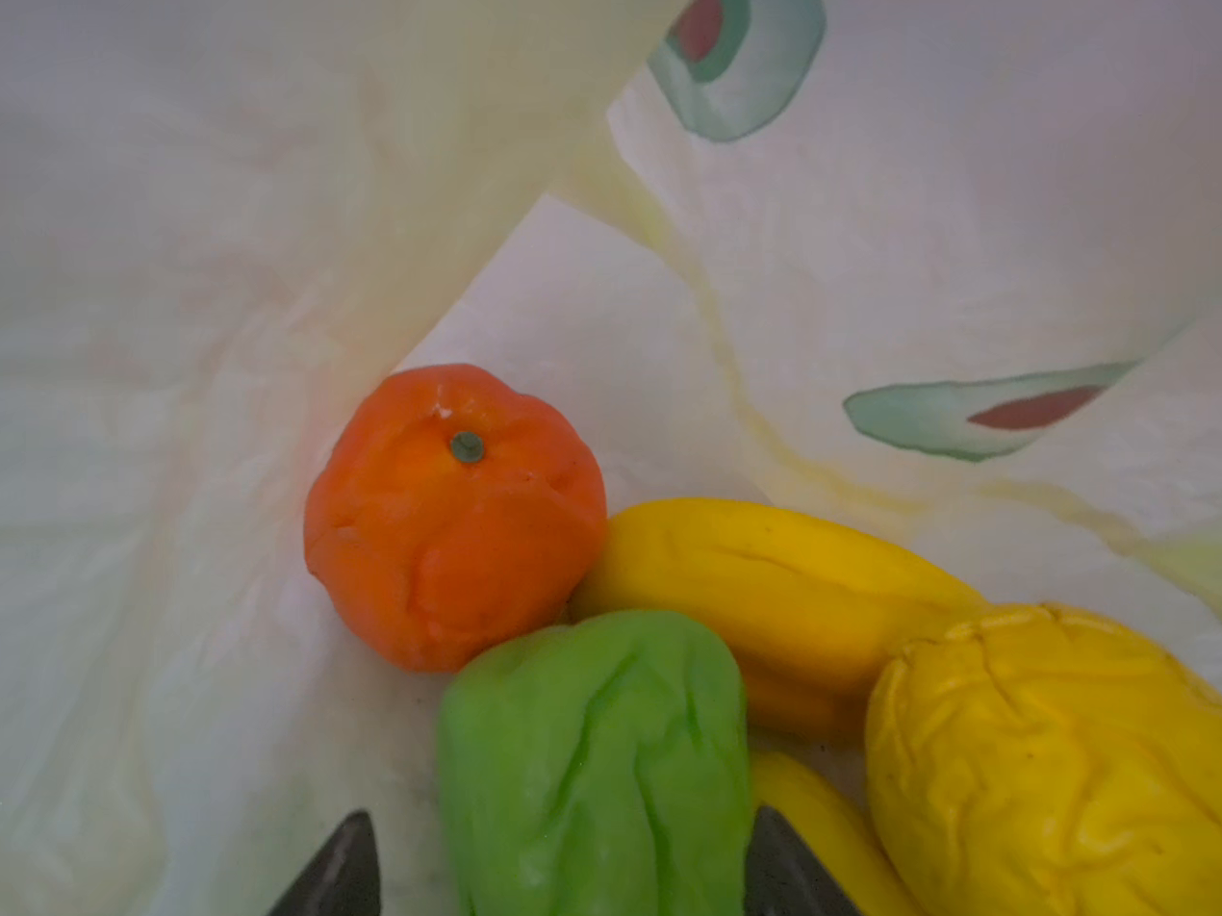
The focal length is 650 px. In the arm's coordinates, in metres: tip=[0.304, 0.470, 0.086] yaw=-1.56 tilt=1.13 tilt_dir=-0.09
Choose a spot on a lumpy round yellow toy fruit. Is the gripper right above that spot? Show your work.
Lumpy round yellow toy fruit: at (1077, 805)
Where the gripper would land: (530, 872)
Error right in the picture ≈ 0.085 m
Error up in the picture ≈ 0.006 m
Picture right, in the arm's axes = (cos(yaw), sin(yaw)) = (cos(-1.56), sin(-1.56)) = (0.011, -1.000)
Picture up, in the arm's axes = (-sin(yaw), cos(yaw)) = (1.000, 0.011)
Move = error right × picture right + error up × picture up = 0.085 × (0.011, -1.000) + 0.006 × (1.000, 0.011) = (0.007, -0.085) m
Goal = tip + move = (0.304, 0.470) + (0.007, -0.085) = (0.311, 0.385) m
Distance to move = √(0.007² + (-0.085)²) = 0.085 m
Lined up (within 0.02 m)? 0.085 ≥ 0.02, so no
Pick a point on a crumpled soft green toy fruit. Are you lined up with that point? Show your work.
Crumpled soft green toy fruit: at (596, 817)
Where the gripper would land: (530, 872)
Error right in the picture ≈ 0.010 m
Error up in the picture ≈ 0.007 m
Picture right, in the arm's axes = (cos(yaw), sin(yaw)) = (cos(-1.56), sin(-1.56)) = (0.011, -1.000)
Picture up, in the arm's axes = (-sin(yaw), cos(yaw)) = (1.000, 0.011)
Move = error right × picture right + error up × picture up = 0.010 × (0.011, -1.000) + 0.007 × (1.000, 0.011) = (0.007, -0.010) m
Goal = tip + move = (0.304, 0.470) + (0.007, -0.010) = (0.311, 0.460) m
Distance to move = √(0.007² + (-0.010)²) = 0.012 m
Lined up (within 0.02 m)? 0.012 < 0.02, so yes
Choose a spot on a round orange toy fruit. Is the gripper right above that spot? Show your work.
Round orange toy fruit: at (451, 531)
Where the gripper would land: (530, 872)
Error right in the picture ≈ -0.019 m
Error up in the picture ≈ 0.058 m
Picture right, in the arm's axes = (cos(yaw), sin(yaw)) = (cos(-1.56), sin(-1.56)) = (0.011, -1.000)
Picture up, in the arm's axes = (-sin(yaw), cos(yaw)) = (1.000, 0.011)
Move = error right × picture right + error up × picture up = -0.019 × (0.011, -1.000) + 0.058 × (1.000, 0.011) = (0.058, 0.020) m
Goal = tip + move = (0.304, 0.470) + (0.058, 0.020) = (0.362, 0.490) m
Distance to move = √(0.058² + 0.020²) = 0.061 m
Lined up (within 0.02 m)? 0.061 ≥ 0.02, so no
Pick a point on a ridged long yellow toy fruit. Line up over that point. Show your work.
Ridged long yellow toy fruit: at (776, 596)
Where the gripper would land: (530, 872)
Error right in the picture ≈ 0.064 m
Error up in the picture ≈ 0.059 m
Picture right, in the arm's axes = (cos(yaw), sin(yaw)) = (cos(-1.56), sin(-1.56)) = (0.011, -1.000)
Picture up, in the arm's axes = (-sin(yaw), cos(yaw)) = (1.000, 0.011)
Move = error right × picture right + error up × picture up = 0.064 × (0.011, -1.000) + 0.059 × (1.000, 0.011) = (0.060, -0.063) m
Goal = tip + move = (0.304, 0.470) + (0.060, -0.063) = (0.364, 0.407) m
Distance to move = √(0.060² + (-0.063)²) = 0.087 m
Lined up already (within 0.02 m)? 0.087 ≥ 0.02, so no
